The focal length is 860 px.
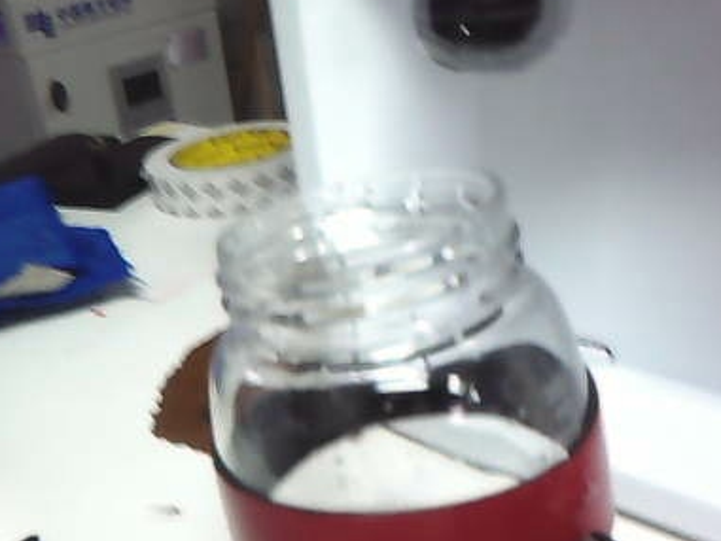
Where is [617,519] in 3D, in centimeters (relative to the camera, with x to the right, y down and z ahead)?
(6.6, 6.5, 22.5)

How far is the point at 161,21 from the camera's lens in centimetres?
165.1

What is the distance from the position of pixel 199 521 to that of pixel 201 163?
32.9 cm

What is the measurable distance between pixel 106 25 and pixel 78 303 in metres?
1.29

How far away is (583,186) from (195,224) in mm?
287

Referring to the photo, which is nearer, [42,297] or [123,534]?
[123,534]

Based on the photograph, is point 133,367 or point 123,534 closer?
point 123,534

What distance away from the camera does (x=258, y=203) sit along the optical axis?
1.593ft

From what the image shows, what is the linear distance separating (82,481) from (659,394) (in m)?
0.18

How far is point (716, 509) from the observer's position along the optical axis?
0.698 feet

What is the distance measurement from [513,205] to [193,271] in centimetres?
21.1

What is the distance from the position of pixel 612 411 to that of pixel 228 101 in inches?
64.61

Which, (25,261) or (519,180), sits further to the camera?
(25,261)

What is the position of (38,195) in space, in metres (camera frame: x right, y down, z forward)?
(-0.185, -0.043, 0.489)

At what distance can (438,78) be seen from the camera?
0.25 m

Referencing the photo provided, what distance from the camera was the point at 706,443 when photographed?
233 millimetres

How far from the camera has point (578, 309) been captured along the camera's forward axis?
0.26m

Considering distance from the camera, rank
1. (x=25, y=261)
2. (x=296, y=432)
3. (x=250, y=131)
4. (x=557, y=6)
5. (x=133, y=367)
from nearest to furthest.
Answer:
1. (x=296, y=432)
2. (x=557, y=6)
3. (x=133, y=367)
4. (x=25, y=261)
5. (x=250, y=131)

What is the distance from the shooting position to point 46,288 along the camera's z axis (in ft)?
1.27

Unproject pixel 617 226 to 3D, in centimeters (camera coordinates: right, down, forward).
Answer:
(6.9, -1.2, 23.9)

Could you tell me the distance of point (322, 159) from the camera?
0.25 metres

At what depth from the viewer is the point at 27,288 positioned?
1.257 feet

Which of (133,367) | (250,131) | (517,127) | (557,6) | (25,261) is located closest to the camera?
(557,6)
